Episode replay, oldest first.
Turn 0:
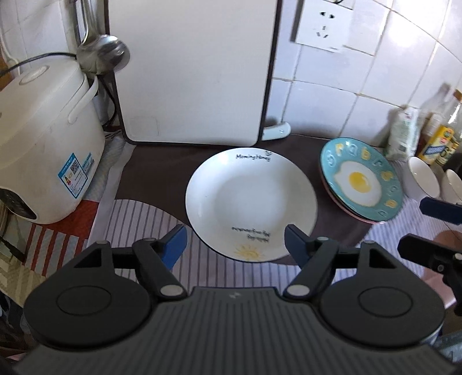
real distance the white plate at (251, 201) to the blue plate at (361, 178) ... 23.5 cm
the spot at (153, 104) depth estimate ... 35.4 cm
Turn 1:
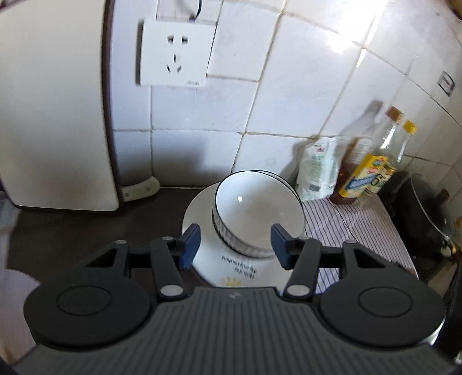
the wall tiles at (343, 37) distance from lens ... 23.9 cm
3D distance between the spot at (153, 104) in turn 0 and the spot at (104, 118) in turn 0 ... 16.6 cm
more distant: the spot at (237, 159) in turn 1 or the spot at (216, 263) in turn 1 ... the spot at (237, 159) in turn 1
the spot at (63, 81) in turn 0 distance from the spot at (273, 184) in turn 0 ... 37.6 cm
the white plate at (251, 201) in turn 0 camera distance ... 34.2 cm
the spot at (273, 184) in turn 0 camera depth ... 36.1 cm
